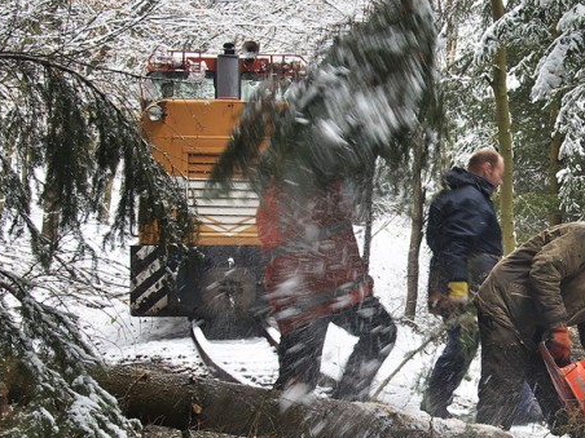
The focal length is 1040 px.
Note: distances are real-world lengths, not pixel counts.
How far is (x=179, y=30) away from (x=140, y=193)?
8456 mm

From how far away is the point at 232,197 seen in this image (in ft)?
18.4

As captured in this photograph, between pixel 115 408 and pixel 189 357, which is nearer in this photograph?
pixel 115 408

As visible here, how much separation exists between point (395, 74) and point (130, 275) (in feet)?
6.21

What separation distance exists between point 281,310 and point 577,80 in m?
5.79

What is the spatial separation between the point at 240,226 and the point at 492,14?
5737 mm

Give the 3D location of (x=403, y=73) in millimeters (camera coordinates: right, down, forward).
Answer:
(510, -670, 4803)

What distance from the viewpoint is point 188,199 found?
539 cm

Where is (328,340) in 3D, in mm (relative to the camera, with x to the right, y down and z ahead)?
(229, 777, 6654)

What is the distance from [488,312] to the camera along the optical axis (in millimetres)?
6354

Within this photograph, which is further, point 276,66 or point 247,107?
point 276,66

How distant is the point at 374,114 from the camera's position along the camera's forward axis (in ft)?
16.1

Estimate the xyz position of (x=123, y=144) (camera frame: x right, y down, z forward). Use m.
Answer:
(-0.82, -0.36, 5.27)

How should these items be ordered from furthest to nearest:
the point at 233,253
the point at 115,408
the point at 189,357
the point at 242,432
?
the point at 189,357 → the point at 233,253 → the point at 242,432 → the point at 115,408

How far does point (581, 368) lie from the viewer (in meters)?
5.69

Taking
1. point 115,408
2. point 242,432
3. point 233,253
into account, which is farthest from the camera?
point 233,253

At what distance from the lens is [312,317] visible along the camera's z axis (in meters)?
5.85

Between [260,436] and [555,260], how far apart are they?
2.22 m

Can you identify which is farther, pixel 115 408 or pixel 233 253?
pixel 233 253

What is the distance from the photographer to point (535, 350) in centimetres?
637

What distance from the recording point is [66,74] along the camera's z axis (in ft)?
17.8

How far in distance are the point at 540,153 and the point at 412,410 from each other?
8.82 metres

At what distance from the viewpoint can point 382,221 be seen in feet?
19.3
